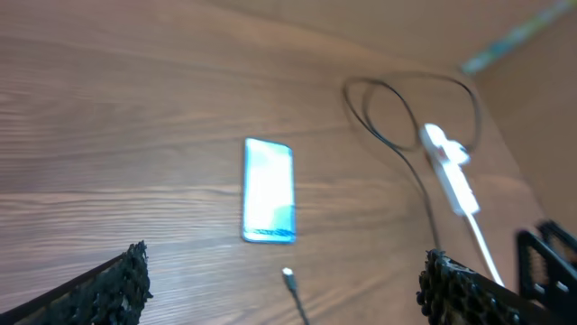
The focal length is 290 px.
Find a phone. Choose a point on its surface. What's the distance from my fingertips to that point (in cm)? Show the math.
Where the fingertips would meet: at (286, 267), depth ~ 9.5 cm
Phone: at (269, 213), depth ~ 41.6 cm
Forward = object depth - fingertip depth = 41.6 - 9.5 = 32.1 cm
Right of the fingertips ~ -2.8 cm
Down from the fingertips ~ 3.7 cm
Total distance = sqrt(forward**2 + right**2 + down**2) = sqrt(32.1**2 + (-2.8)**2 + 3.7**2) = 32.4 cm
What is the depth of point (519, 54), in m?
0.87
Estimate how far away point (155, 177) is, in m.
0.37
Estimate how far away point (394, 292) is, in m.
0.47
